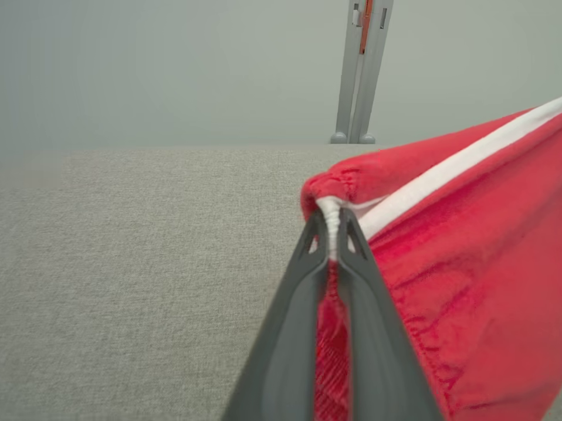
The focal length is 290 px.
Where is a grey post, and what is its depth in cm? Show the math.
Position in the image: (362, 71)
Edge pixels: (342, 69), (378, 73)
Size in the image = √((378 − 342)² + (73 − 69)²) = 36 px
Physical size ≈ 7.9 cm
Distance = focal length × physical size / size in the image = 290 × 7.9 / 36 = 63.6 cm
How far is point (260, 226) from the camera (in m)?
0.237
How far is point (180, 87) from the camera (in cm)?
57.6
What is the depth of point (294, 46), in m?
0.560
